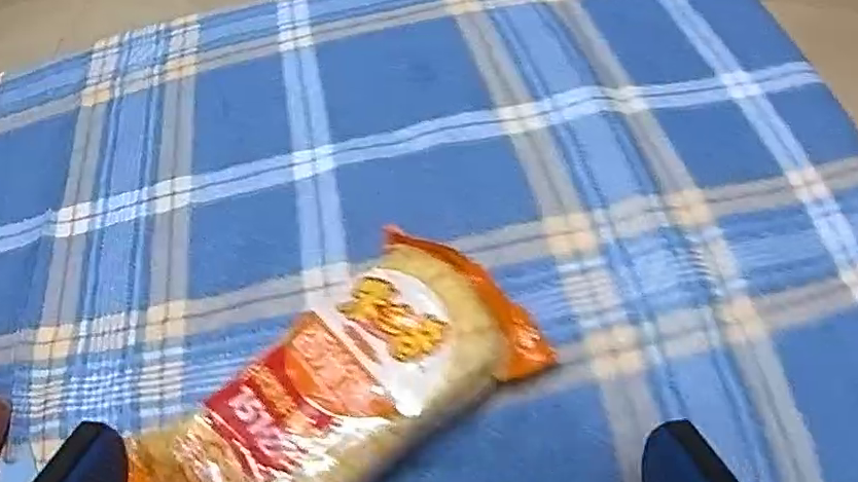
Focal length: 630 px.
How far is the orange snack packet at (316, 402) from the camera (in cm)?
13.7
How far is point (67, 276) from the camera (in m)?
0.18
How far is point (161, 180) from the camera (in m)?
0.20
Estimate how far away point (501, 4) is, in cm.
23.1
